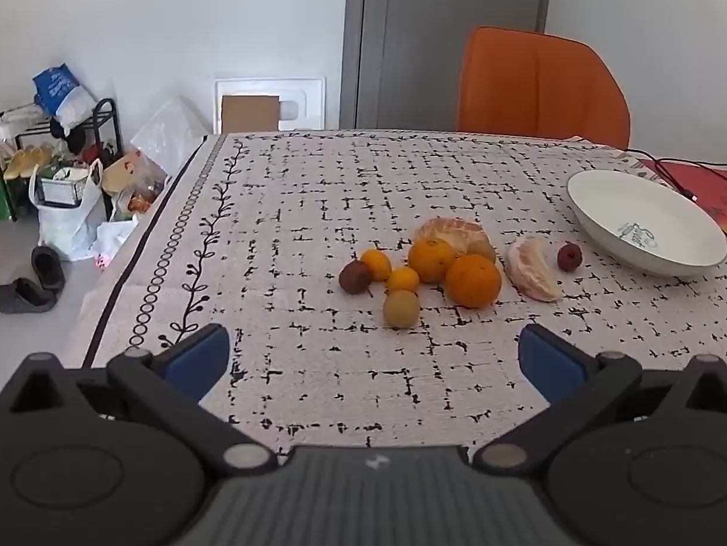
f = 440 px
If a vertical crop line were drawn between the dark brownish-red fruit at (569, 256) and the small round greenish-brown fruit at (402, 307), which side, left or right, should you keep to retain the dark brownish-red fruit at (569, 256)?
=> right
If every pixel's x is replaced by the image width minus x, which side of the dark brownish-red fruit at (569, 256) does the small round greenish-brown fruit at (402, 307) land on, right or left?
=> right
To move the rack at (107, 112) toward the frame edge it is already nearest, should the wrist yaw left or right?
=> right
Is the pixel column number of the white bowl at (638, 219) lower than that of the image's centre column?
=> no
